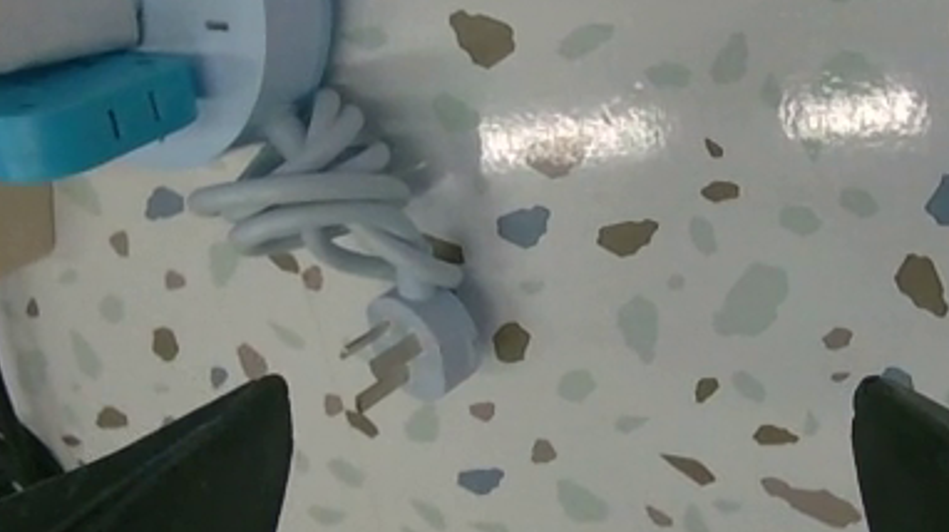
**Question:** If the blue block at (48, 123) were shoved to the right across the picture, would it head toward the middle or the edge?
**Answer:** The middle.

**Question:** After exchanging the two side halves of this picture, would the right half contain the blue block at (48, 123)?
**Answer:** Yes.

